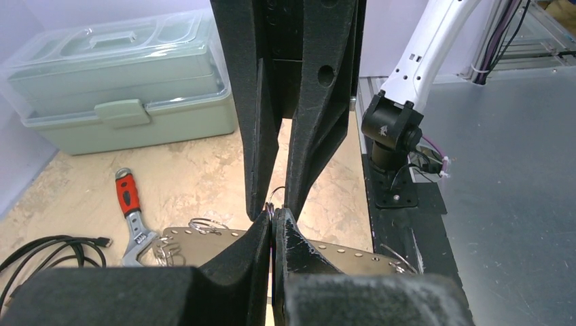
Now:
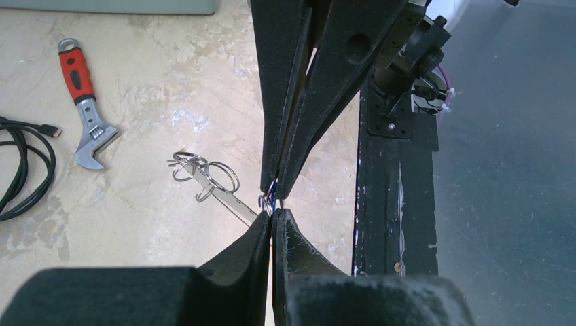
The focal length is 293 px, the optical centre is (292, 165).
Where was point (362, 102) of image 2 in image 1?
[366, 182]
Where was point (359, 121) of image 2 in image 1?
[367, 197]
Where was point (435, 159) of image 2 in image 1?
[445, 221]
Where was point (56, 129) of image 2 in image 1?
[108, 240]
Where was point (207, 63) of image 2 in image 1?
[230, 170]
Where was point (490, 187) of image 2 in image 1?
[509, 240]
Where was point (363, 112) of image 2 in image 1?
[369, 189]
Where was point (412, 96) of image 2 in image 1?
[411, 169]
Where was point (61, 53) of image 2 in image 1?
[117, 179]
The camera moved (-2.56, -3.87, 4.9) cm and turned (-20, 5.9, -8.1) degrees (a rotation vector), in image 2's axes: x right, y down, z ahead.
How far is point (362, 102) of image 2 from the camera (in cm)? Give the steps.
In image 1: (366, 182)
Lens distortion: small
With the camera's turn undone = (366, 182) rotated by (20, -5.9, 8.1) degrees = (341, 87)
Shift in x = 341 - 362 = -21 px
Pixels from centre = 341 - 292 = 49 px
Depth = (focal length * move right - pixels from centre * move ahead) / shift = (293 * (-2.56) - 49 * 4.9) / (-21) = (-750.08 - 240.1) / (-21) = -990.18 / (-21) = 47.2 cm
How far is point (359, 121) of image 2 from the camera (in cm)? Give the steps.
In image 1: (367, 197)
Lens distortion: small
With the camera's turn undone = (367, 197) rotated by (20, -5.9, 8.1) degrees = (338, 102)
Shift in x = 338 - 359 = -21 px
Pixels from centre = 338 - 292 = 46 px
Depth = (focal length * move right - pixels from centre * move ahead) / shift = (293 * (-2.56) - 46 * 4.9) / (-21) = (-750.08 - 225.4) / (-21) = -975.48 / (-21) = 46.5 cm
